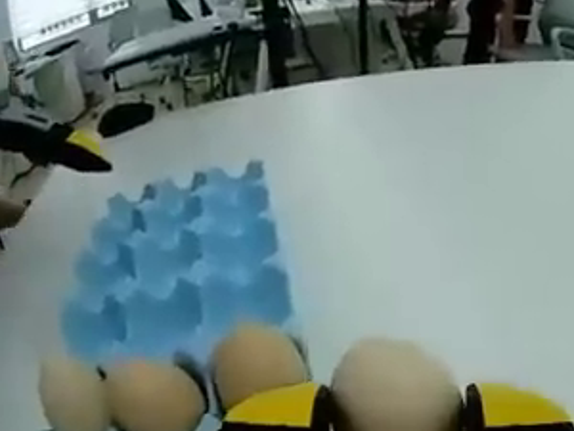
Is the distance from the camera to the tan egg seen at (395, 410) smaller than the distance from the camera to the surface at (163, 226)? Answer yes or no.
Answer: yes
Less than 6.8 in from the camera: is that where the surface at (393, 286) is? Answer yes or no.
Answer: no
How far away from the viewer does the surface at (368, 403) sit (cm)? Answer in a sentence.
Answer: From the viewpoint of this photo, the surface at (368, 403) is 9.8 cm away.
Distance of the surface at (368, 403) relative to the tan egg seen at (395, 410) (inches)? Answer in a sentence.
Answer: The real-world distance between the tan egg seen at (395, 410) and the surface at (368, 403) is approximately 0.3 in.
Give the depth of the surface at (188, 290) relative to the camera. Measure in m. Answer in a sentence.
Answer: Relative to the camera, the surface at (188, 290) sits at a depth of 0.214 m.
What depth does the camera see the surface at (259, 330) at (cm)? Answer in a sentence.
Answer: From where the picture was taken, the surface at (259, 330) is about 16.7 cm away.
